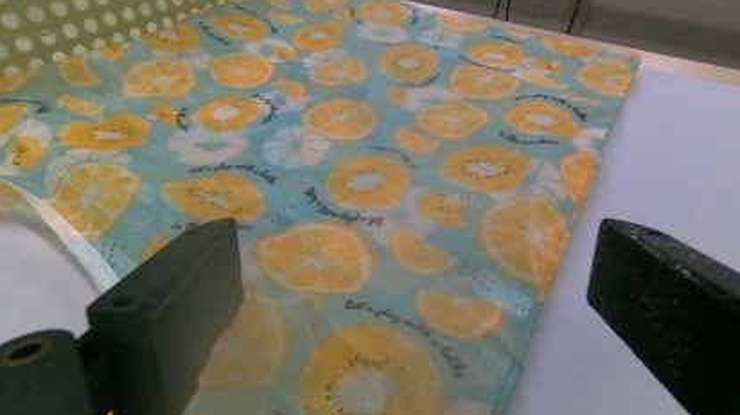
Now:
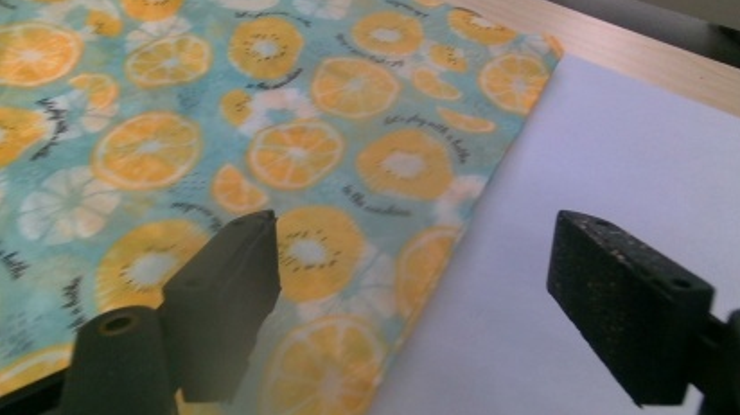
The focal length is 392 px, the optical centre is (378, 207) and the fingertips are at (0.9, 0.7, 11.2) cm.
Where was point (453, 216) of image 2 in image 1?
[589, 148]
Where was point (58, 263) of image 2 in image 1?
[296, 178]
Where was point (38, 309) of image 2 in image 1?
[292, 202]
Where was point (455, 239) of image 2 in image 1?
[597, 159]
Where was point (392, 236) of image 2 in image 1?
[548, 156]
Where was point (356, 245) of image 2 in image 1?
[522, 160]
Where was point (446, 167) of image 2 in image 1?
[572, 123]
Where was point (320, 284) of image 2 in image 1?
[501, 183]
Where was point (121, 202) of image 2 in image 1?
[331, 145]
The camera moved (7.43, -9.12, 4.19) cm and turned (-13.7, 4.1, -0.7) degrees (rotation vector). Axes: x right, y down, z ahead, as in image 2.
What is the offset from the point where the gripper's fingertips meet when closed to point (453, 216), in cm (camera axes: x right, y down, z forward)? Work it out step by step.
Same point in image 1: (589, 148)
Lens distortion: small
Corrected for the turn = (589, 148) rotated by (13.7, -4.1, 0.7) degrees = (568, 53)
Parallax in y = 53 - 216 = -163 px
Pixels from centre = 53 - 207 = -154 px
Depth = (focal length * move down - pixels from centre * move ahead) / parallax = (392 * (-9.12) - (-154) * 4.19) / (-163) = (-3575.04 - (-645.26)) / (-163) = -2929.78 / (-163) = 18.0 cm
Right of the camera = (x - centre x) * depth / focal length = (453 - 378) * 18.0 / 392 = 3.4 cm
Down from the camera = (y - centre y) * depth / focal length = (216 - 207) * 18.0 / 392 = 0.4 cm
From the fingertips = (right, down, depth) - fingertips = (3.4, 0.4, 18.0) - (0.9, 0.7, 11.2) = (2.5, -0.3, 6.8) cm
Would closing now pinch that exact spot? no
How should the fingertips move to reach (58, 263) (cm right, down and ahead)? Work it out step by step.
Same point in image 1: (296, 178)
Lens distortion: small
Corrected for the turn = (296, 178) rotated by (13.7, -4.1, 0.7) degrees = (262, 77)
Parallax in x = 262 - 58 = 204 px
Pixels from centre = 262 - 378 = -116 px
Depth = (focal length * move right - pixels from centre * move ahead) / parallax = (392 * 7.43 - (-116) * 4.19) / 204 = (2912.56 - (-486.04)) / 204 = 3398.6 / 204 = 16.7 cm
Right of the camera ≈ -13.8 cm
Down from the camera ≈ 2.4 cm
From the fingertips = (right, down, depth) - fingertips = (-13.8, 2.4, 16.7) - (0.9, 0.7, 11.2) = (-14.7, 1.7, 5.5) cm
Would closing now pinch that exact spot? no
